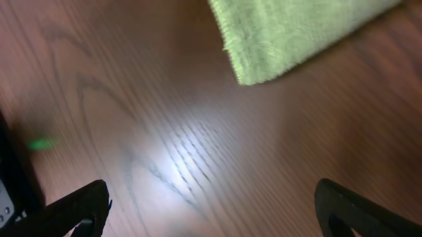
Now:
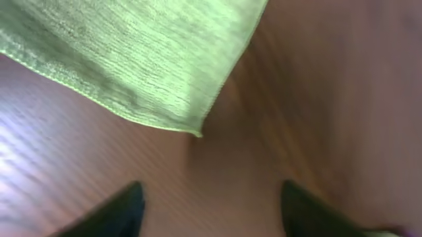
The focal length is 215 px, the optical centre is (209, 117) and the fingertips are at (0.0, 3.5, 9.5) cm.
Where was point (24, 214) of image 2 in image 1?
[200, 204]
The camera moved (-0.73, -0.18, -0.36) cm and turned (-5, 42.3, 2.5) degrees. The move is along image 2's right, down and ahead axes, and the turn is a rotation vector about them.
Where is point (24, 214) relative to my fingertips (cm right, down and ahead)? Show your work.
Same point in image 1: (200, 204)
Lens distortion: small, but the shift is too small to rely on once the turn is undone
Estimated depth ~ 15.2 cm
Right of the camera ~ -13.2 cm
Down from the camera ~ 7.0 cm
Offset = (right, down, depth) - fingertips = (-13.2, 7.0, 15.2) - (0.0, 3.5, 9.5) = (-13.2, 3.5, 5.7) cm
Between the fingers? no
